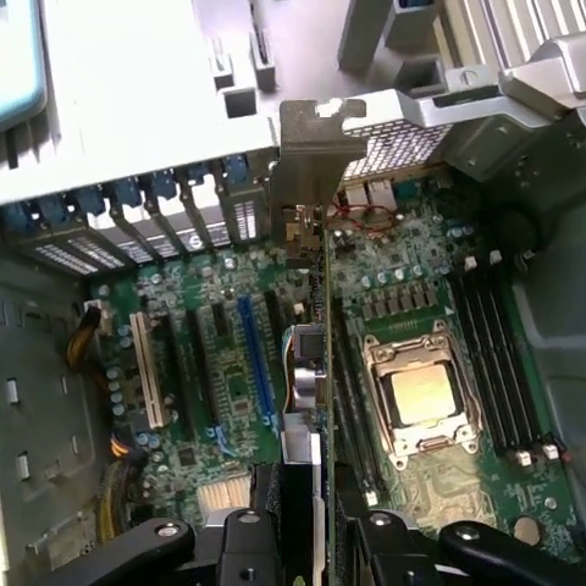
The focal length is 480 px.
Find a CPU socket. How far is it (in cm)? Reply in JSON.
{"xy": [419, 383], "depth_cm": 35.9}
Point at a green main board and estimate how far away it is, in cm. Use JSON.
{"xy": [446, 485], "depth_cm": 35.5}
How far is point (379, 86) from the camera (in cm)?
41.6
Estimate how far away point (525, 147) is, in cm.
27.9
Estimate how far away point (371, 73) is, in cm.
41.7
